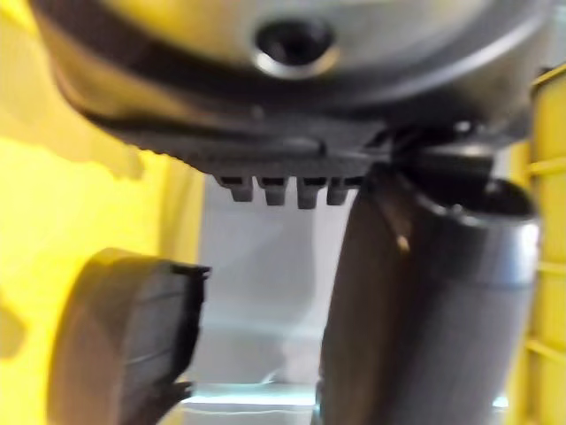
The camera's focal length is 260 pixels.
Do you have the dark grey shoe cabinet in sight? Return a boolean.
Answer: false
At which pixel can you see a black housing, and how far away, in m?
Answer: (433,310), 0.043 m
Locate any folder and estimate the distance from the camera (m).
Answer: No folder in view, so I can't say.
